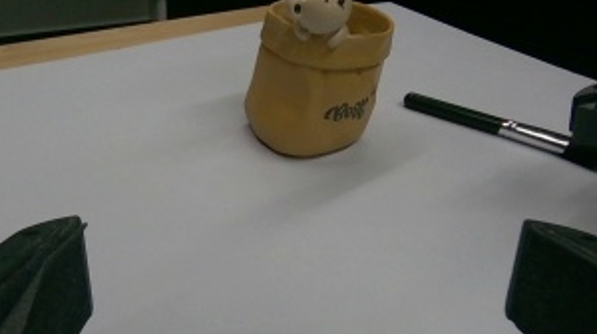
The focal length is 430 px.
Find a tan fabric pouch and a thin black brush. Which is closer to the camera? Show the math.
Tan fabric pouch: pixel (321, 84), depth ≈ 24.3 cm
Thin black brush: pixel (470, 116), depth ≈ 32.8 cm
Comparison: 24.3 < 32.8
Closer to the camera: tan fabric pouch
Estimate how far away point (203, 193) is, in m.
0.241
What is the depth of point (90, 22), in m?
1.588
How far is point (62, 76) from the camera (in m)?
0.327
